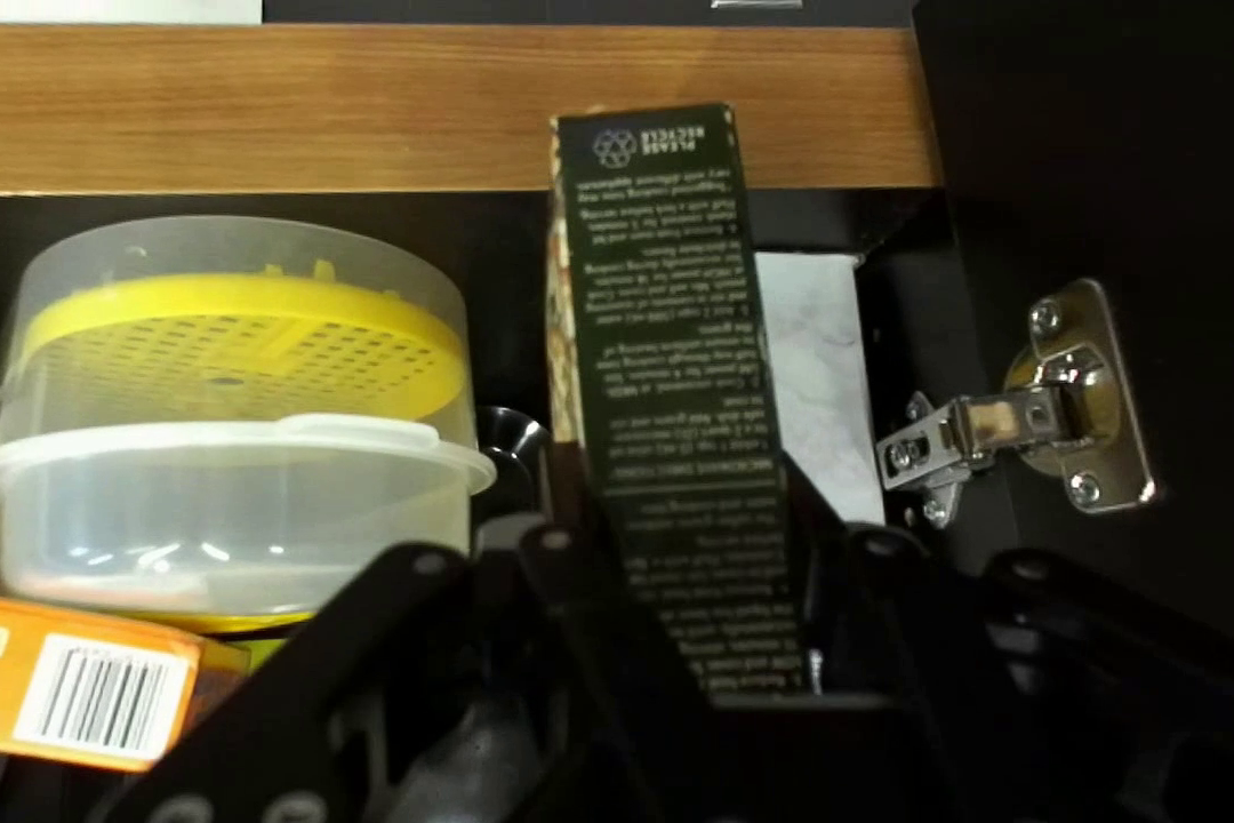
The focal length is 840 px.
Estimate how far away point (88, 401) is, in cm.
24.4
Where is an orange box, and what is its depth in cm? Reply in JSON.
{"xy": [5, 668], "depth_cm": 24.2}
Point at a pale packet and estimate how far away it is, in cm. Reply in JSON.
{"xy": [822, 376], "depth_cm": 27.7}
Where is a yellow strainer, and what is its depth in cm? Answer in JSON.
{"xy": [245, 332], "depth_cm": 24.8}
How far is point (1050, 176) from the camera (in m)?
0.205
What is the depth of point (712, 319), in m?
0.146
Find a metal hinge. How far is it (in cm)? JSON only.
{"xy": [1043, 413], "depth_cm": 20.7}
